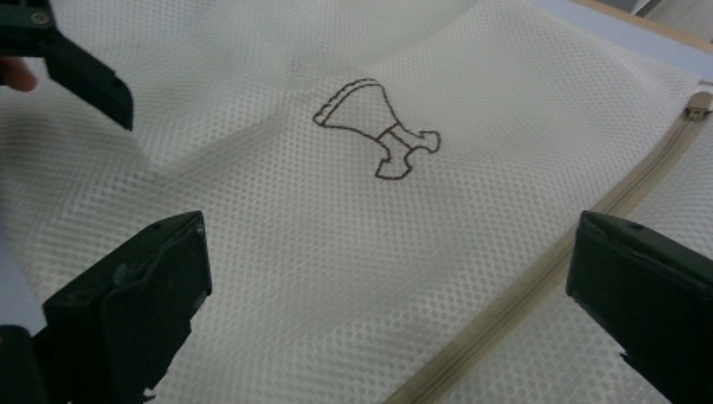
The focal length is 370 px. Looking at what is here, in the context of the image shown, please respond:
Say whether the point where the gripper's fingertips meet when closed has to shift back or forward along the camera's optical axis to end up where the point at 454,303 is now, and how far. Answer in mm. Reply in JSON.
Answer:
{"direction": "forward", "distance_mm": 45}

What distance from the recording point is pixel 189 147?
195 mm

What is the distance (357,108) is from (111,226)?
148 millimetres

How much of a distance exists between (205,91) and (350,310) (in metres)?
0.160

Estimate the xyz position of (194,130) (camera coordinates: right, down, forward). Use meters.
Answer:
(-0.090, -0.039, 0.202)

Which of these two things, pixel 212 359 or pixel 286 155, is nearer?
pixel 212 359

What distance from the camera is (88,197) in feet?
0.588

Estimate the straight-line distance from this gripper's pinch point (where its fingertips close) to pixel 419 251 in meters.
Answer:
0.066

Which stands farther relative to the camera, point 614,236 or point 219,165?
point 219,165

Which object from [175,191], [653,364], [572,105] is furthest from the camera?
[572,105]

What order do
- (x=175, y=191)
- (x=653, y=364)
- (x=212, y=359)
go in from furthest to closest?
(x=175, y=191)
(x=212, y=359)
(x=653, y=364)

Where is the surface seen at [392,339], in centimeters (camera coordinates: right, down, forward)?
(1.5, 5.7, 15.1)

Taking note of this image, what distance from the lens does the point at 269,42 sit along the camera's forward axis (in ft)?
0.825

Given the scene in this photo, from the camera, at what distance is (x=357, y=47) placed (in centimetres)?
26.9

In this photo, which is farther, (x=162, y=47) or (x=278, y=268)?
(x=162, y=47)

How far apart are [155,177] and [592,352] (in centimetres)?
21.4

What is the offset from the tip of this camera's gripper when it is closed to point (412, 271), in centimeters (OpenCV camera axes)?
(1.7, 2.6, 5.5)

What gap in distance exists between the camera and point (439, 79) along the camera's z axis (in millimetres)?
252

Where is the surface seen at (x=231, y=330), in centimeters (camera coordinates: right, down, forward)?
(-5.5, 5.7, 16.0)

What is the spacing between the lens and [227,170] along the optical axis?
0.196 m

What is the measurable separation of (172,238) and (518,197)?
6.42 inches

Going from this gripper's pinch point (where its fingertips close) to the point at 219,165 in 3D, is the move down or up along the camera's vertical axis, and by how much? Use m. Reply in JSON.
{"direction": "up", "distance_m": 0.026}

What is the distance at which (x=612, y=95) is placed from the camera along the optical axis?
23.9 centimetres

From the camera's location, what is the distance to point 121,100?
15.9 centimetres

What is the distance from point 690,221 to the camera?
0.593ft

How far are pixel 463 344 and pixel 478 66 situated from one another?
0.197m

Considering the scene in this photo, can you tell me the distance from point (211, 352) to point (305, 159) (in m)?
0.109
